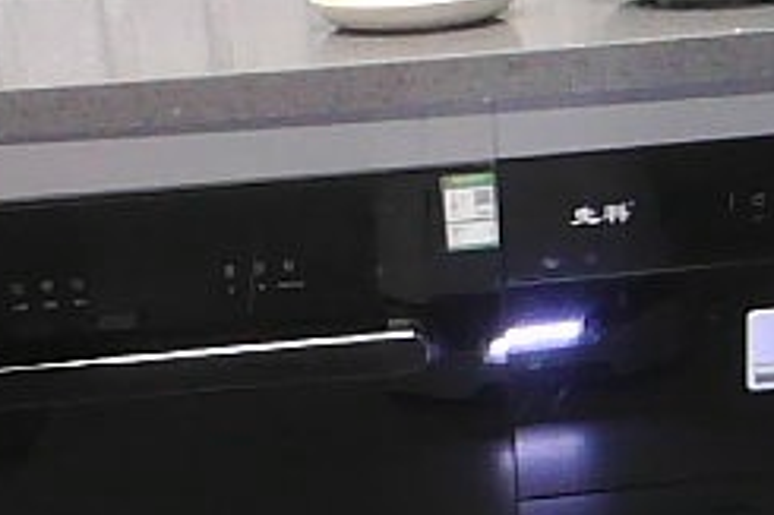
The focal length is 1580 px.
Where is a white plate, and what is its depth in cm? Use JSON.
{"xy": [440, 4], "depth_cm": 136.0}
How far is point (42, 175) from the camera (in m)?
1.269
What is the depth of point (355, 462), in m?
1.383
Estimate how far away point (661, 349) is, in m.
1.373
